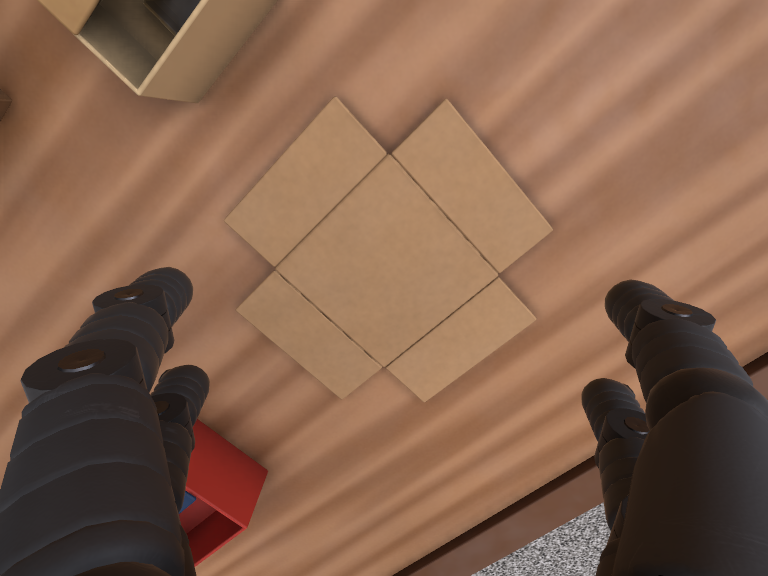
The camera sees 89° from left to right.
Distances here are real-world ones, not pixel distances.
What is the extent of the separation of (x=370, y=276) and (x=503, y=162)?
0.113 meters

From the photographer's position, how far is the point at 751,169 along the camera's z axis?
245mm

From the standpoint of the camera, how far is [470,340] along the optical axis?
0.288 metres

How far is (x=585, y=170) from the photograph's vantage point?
248 millimetres

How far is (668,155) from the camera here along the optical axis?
243mm

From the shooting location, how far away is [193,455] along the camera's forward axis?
11.97 inches

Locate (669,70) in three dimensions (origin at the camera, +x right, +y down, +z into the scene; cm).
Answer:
(16.4, -12.5, 22.6)

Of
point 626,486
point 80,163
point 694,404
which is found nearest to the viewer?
point 694,404

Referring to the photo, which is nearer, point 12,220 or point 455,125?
point 455,125

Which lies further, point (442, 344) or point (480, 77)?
point (442, 344)

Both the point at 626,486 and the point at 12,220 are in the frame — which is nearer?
the point at 626,486

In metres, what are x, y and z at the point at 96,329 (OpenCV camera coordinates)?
(-0.062, 0.009, 0.085)

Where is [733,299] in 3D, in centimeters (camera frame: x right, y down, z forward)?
(24.6, 0.8, 27.7)

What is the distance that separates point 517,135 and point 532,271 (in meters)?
0.090

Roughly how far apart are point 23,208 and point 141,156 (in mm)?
95

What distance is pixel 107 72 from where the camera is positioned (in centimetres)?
23.4

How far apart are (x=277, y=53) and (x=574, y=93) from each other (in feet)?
0.574

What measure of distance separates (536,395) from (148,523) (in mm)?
309

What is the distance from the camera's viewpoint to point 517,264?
0.272 m

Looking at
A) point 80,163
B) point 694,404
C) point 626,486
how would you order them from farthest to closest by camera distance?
point 80,163 → point 626,486 → point 694,404

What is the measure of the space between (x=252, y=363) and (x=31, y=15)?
249 mm

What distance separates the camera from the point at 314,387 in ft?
1.032

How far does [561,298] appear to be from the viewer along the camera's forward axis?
0.920ft
